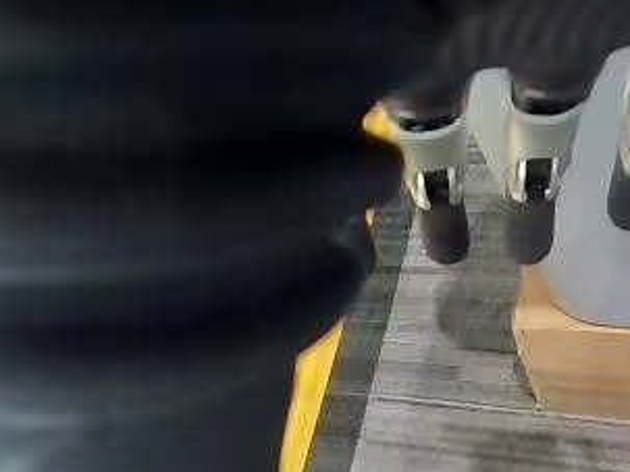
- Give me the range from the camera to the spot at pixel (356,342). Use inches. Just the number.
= 27.8
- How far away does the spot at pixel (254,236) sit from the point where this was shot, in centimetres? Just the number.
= 6.5
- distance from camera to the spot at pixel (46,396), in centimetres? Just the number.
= 6.3
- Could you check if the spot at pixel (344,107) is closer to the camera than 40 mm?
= Nope.
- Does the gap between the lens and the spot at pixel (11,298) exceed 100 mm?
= Nope.
